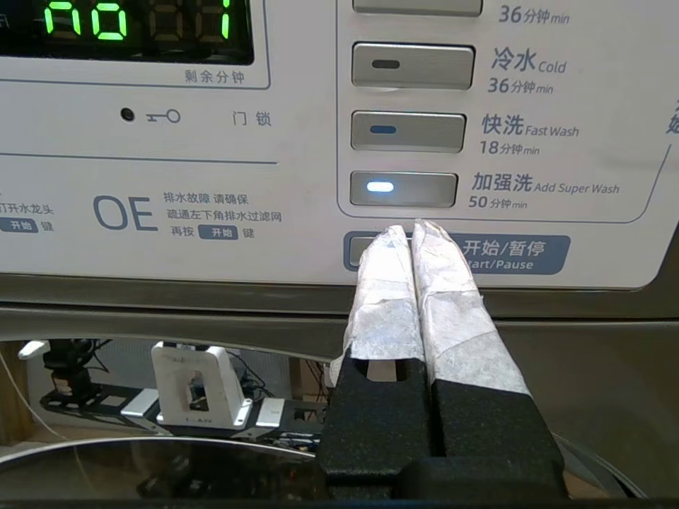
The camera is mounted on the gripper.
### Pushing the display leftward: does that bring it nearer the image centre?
No

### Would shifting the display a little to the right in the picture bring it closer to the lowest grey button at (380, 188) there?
Yes

